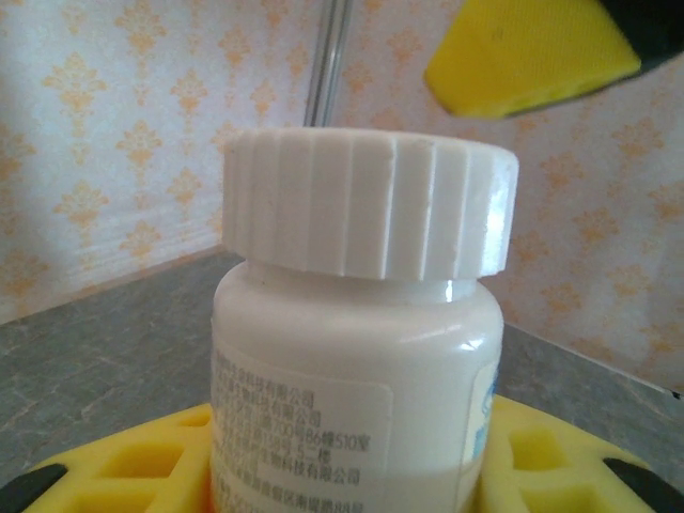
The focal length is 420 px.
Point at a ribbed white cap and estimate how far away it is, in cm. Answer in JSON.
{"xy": [343, 202], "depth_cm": 4.5}
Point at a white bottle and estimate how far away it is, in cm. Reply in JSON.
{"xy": [357, 326], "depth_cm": 4.9}
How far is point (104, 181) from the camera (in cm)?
46.6
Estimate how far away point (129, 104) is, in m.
0.461
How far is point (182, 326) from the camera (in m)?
0.456
